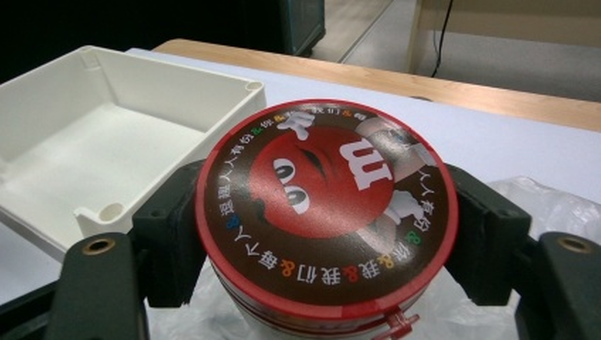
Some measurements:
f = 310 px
hey which is further back, the round candy tub located at 326,211 or point 566,81
Point 566,81
Tell me the depth offset from point 458,299 to point 366,24. [centimeters]
208.4 cm
In this picture, how far from the camera is point 206,227? [centimeters]
7.2 cm
what is distance of point 75,91 to the camera
[centimeters]
41.6 cm
distance from camera to point 372,231? [centimeters]
7.0 cm
What depth would a depth sensor at the camera report for point 287,319? [centimeters]
6.2 cm
how far is point 566,81 from the round candy tub located at 326,211 in real life
[centimeters]
210.9 cm
What is the distance between point 458,299 and point 372,231, measured point to point? [centimeters]
19.2 cm
